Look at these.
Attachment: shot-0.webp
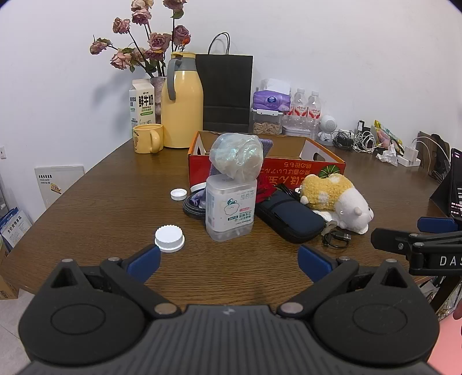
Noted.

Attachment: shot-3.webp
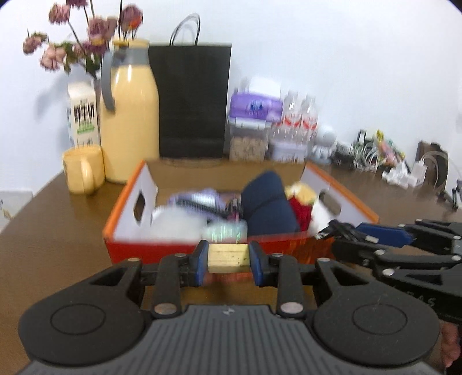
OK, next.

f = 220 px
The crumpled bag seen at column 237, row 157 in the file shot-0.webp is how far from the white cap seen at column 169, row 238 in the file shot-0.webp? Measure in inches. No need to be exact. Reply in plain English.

The vector from the white cap seen at column 169, row 238 in the file shot-0.webp to the crumpled bag seen at column 237, row 157 in the file shot-0.webp has a length of 5 inches.

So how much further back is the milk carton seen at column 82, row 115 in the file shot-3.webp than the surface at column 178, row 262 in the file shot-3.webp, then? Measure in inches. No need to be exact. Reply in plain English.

Taking the surface at column 178, row 262 in the file shot-3.webp as the reference, the milk carton seen at column 82, row 115 in the file shot-3.webp is farther away by 13 inches.

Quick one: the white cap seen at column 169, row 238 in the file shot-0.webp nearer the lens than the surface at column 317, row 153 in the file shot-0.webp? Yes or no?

yes

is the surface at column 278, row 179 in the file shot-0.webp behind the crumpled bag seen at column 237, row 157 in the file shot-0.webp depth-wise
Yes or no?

yes

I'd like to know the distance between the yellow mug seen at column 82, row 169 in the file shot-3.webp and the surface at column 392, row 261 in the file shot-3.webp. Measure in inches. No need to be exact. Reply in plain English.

The distance of the yellow mug seen at column 82, row 169 in the file shot-3.webp from the surface at column 392, row 261 in the file shot-3.webp is about 18 inches.

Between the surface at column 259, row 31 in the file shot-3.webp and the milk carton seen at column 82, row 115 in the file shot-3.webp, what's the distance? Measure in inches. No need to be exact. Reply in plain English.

The vector from the surface at column 259, row 31 in the file shot-3.webp to the milk carton seen at column 82, row 115 in the file shot-3.webp has a length of 23 inches.

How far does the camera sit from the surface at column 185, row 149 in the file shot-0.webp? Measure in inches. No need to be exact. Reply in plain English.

The camera sees the surface at column 185, row 149 in the file shot-0.webp at a depth of 26 inches.

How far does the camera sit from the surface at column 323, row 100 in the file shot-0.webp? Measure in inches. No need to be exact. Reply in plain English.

The depth at the surface at column 323, row 100 in the file shot-0.webp is 33 inches.

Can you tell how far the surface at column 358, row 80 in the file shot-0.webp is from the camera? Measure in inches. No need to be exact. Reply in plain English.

The image puts the surface at column 358, row 80 in the file shot-0.webp at a depth of 31 inches.

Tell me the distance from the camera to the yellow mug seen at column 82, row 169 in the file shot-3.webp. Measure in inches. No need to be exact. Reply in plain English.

The image puts the yellow mug seen at column 82, row 169 in the file shot-3.webp at a depth of 13 inches.

